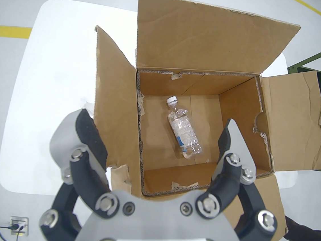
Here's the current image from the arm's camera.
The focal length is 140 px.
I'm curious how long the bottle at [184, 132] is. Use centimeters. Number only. 18.0
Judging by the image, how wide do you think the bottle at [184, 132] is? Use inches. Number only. 2.3
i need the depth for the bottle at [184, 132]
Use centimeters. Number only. 38.2
